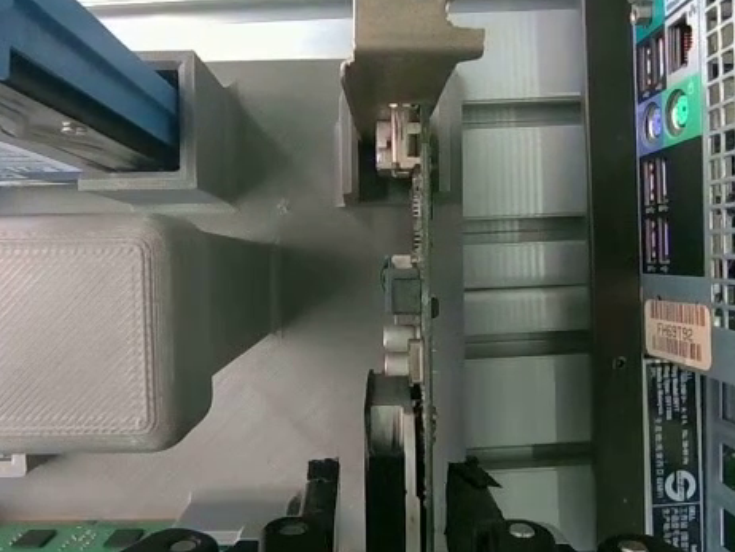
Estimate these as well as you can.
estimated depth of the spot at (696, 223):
167 mm.
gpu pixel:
(411, 326)
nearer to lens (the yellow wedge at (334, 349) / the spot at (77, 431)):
Not in view.
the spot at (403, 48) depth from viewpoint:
91 mm.
